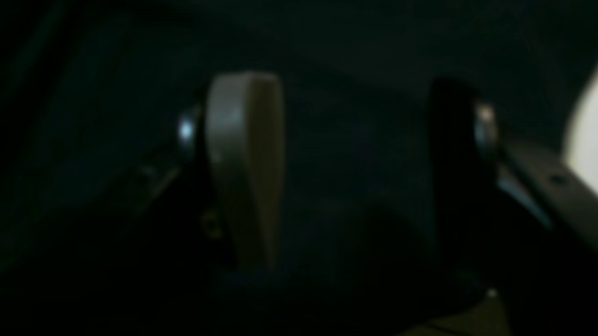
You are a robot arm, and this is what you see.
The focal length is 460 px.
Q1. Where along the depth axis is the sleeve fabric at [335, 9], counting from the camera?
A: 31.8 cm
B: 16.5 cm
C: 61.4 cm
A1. B

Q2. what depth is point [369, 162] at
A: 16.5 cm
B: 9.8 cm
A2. A

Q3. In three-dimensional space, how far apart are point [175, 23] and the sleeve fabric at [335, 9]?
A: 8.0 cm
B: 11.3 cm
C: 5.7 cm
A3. C

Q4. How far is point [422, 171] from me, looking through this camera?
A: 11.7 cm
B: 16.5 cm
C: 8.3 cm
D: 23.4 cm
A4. B

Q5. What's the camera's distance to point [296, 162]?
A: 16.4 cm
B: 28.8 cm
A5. A

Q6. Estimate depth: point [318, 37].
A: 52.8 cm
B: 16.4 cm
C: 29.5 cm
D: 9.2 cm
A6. B

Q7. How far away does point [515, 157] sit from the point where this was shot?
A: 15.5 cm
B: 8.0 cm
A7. B

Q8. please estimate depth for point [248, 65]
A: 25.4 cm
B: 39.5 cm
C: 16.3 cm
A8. C

